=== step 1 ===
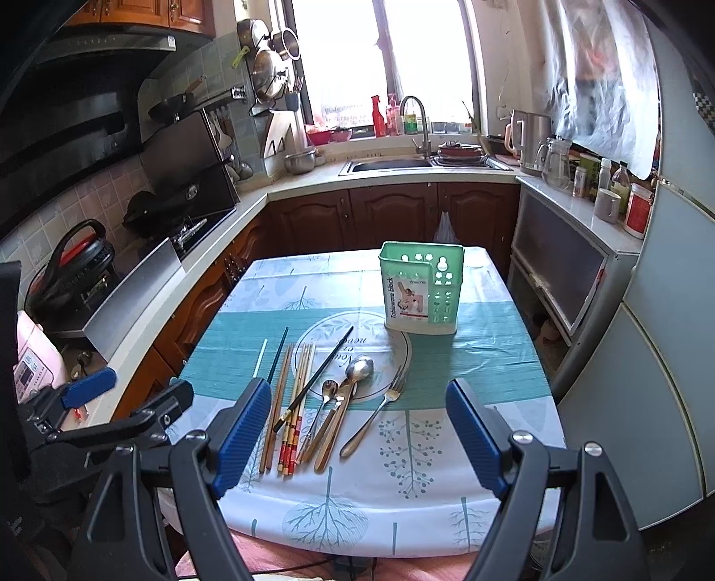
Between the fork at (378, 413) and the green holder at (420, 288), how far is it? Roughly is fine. ~19 cm
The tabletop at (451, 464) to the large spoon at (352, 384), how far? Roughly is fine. ~18 cm
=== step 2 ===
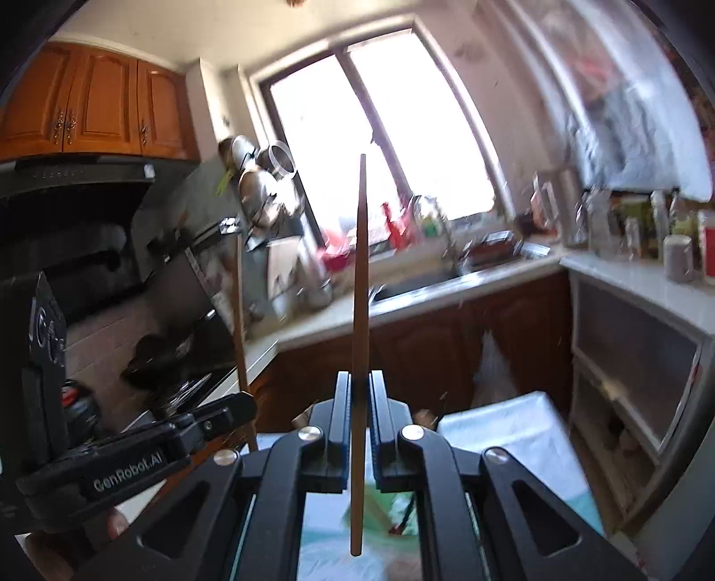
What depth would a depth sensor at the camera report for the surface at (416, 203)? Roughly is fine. ~126 cm
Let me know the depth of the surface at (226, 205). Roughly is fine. ~99 cm
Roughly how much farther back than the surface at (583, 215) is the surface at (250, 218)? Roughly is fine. ~38 cm
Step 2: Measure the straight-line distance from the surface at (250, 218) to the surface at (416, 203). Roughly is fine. ~78 cm
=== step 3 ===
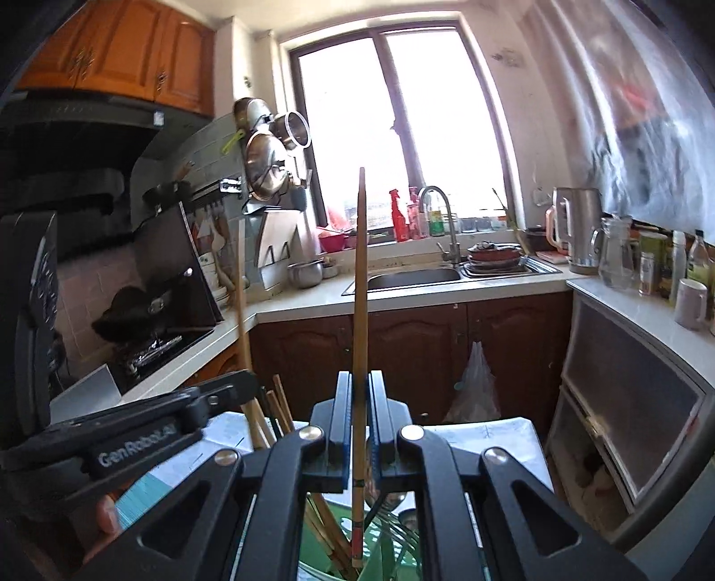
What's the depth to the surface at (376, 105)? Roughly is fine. ~118 cm
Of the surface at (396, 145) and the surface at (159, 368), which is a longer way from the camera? The surface at (396, 145)
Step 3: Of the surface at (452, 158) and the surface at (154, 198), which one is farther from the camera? The surface at (452, 158)
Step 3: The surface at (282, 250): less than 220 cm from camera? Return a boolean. True
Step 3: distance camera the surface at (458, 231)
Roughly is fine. ~123 cm
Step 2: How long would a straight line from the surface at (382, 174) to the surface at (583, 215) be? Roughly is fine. ~102 cm
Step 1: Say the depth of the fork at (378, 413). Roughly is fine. ~35 cm
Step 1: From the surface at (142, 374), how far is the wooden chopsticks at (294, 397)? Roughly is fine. ~34 cm
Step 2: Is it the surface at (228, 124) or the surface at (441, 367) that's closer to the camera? The surface at (441, 367)
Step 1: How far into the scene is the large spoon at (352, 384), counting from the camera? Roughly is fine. ~39 cm
